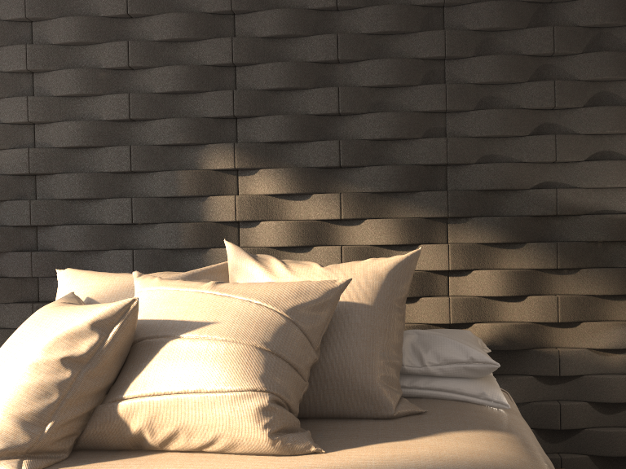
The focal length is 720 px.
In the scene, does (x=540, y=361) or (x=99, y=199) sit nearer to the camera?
(x=540, y=361)

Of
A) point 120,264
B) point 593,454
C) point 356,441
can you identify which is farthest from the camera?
point 120,264

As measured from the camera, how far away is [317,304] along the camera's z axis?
74.3 inches

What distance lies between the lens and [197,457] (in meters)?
1.68

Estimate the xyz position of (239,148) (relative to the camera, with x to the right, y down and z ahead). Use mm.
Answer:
(-276, -324, 2744)

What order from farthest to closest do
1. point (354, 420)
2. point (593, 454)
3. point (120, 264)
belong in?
1. point (120, 264)
2. point (593, 454)
3. point (354, 420)

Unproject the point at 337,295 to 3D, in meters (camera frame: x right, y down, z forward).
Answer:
(0.07, 0.17, 1.94)

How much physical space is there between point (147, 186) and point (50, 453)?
133 cm

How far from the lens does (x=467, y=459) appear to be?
5.28 feet

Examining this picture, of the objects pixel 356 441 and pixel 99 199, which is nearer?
pixel 356 441

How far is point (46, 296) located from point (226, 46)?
1.20 meters

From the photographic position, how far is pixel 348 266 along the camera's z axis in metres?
2.16

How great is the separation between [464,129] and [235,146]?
86 centimetres

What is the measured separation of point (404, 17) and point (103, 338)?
1642 millimetres

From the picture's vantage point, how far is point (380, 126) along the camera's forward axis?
105 inches

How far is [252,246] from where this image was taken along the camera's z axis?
9.09ft

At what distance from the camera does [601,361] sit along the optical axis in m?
2.60

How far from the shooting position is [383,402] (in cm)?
194

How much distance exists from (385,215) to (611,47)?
1.05 m

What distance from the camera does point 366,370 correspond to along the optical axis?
1961mm

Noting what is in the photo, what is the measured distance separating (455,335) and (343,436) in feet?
2.20

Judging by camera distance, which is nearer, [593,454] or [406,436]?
[406,436]

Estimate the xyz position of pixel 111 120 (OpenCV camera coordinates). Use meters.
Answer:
(-0.77, -0.44, 2.83)
